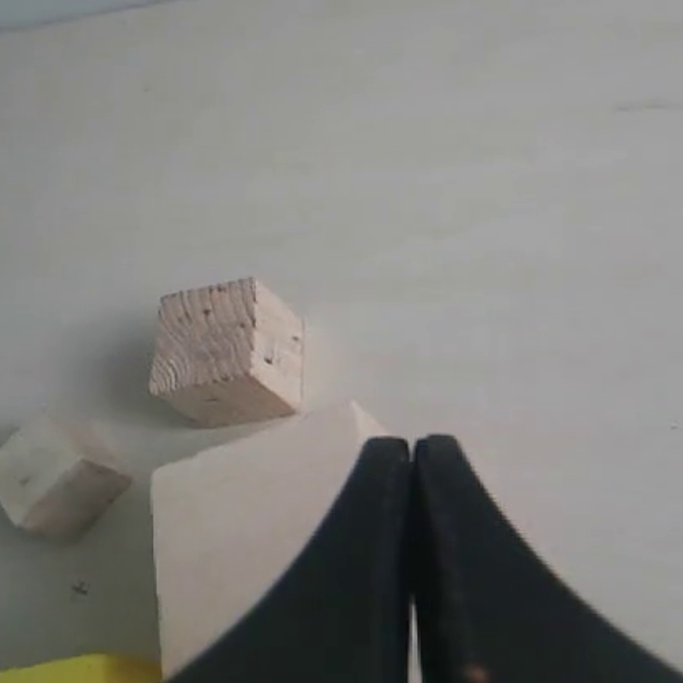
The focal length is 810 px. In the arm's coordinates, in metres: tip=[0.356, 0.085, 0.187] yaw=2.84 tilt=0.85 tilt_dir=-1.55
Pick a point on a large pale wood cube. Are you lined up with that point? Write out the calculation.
Large pale wood cube: at (231, 550)
Spot straight below the gripper: (588, 597)
Error right in the image ≈ -0.108 m
Error up in the image ≈ 0.011 m
Image right, in the arm's axes = (cos(yaw), sin(yaw)) = (cos(2.84), sin(2.84)) = (-0.955, 0.297)
Image up, in the arm's axes = (-sin(yaw), cos(yaw)) = (-0.297, -0.955)
Move = error right × image right + error up × image up = -0.108 × (-0.955, 0.297) + 0.011 × (-0.297, -0.955) = (0.100, -0.043) m
New position = tip + move = (0.356, 0.085) + (0.100, -0.043) = (0.456, 0.042) m
Length of the move = √(0.100² + (-0.043)²) = 0.109 m
Lined up (within 0.02 m)? 0.109 ≥ 0.02, so no
